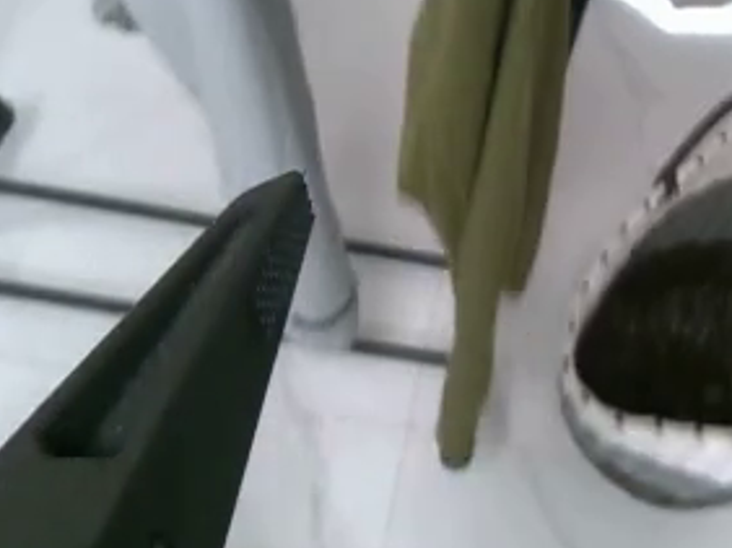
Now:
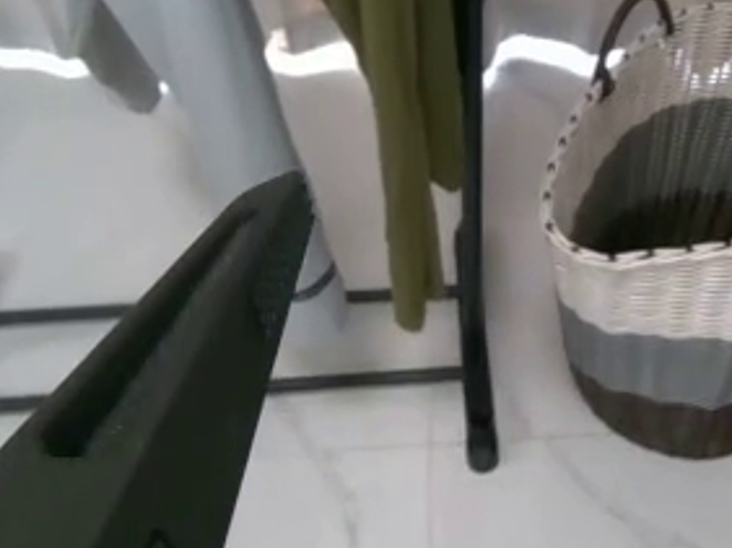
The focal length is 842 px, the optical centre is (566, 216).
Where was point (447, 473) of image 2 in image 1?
[419, 462]
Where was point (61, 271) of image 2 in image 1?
[80, 144]
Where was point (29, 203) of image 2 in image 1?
[58, 54]
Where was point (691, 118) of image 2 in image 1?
out of view
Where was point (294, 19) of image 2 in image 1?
out of view
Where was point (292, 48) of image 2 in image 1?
out of view
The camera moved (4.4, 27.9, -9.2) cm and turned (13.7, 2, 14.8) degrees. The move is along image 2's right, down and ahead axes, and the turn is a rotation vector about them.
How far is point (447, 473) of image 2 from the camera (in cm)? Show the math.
Match in image 1: (419, 462)
Lens distortion: small
Without the rotation = (419, 462) rotated by (-13.7, -2, -14.8) degrees = (474, 741)
Shift in y = 741 - 473 = 268 px
Pixels from centre = 741 - 216 = 525 px
Depth = (focal length × move down - pixels from centre × move ahead) / shift = (842 × 27.9 - 525 × (-9.2)) / 268 = (23491.8 - (-4830)) / 268 = 28321.8 / 268 = 105.7 cm
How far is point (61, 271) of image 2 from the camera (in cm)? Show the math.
Match in image 1: (80, 144)
Lens distortion: too large to triangulate
Depth by eye ≈ 122.6 cm
